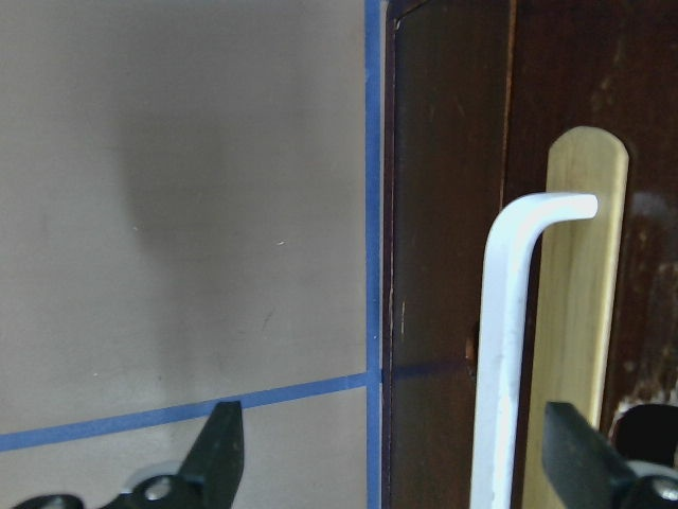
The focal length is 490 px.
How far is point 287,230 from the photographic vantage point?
0.297 meters

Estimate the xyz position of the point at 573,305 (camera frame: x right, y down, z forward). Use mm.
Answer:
(77, 16, 164)

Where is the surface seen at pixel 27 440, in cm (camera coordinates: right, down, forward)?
(-17.6, 10.3, 27.3)

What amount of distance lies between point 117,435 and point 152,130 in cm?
17.6

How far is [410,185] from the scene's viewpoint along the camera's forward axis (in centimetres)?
26.9

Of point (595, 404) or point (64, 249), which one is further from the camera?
point (64, 249)

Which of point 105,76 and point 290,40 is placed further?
point 290,40

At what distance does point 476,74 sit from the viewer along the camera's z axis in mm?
210

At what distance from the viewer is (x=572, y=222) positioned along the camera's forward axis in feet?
0.531

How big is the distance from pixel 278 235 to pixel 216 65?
0.101 metres

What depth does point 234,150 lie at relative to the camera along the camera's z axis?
27.9 centimetres

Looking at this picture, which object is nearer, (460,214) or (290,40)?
(460,214)

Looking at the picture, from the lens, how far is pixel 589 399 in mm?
161

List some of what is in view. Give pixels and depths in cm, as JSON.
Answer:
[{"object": "drawer", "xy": [648, 264], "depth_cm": 14.5}, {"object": "white handle", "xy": [503, 349], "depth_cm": 15.7}]

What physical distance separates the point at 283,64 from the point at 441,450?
231mm

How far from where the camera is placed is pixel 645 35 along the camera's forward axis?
141 mm

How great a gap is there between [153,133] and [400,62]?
0.139m

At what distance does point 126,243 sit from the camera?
270mm
